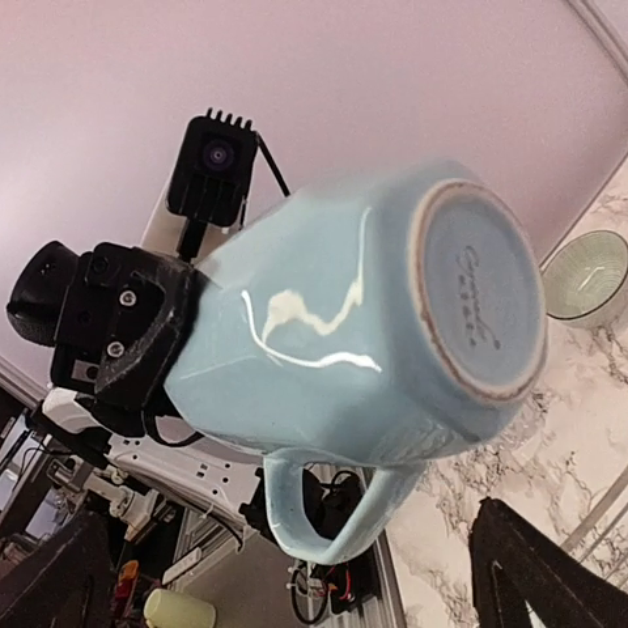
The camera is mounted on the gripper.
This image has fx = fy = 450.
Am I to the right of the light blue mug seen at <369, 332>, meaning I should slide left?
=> No.
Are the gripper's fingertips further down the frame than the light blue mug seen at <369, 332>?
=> Yes.
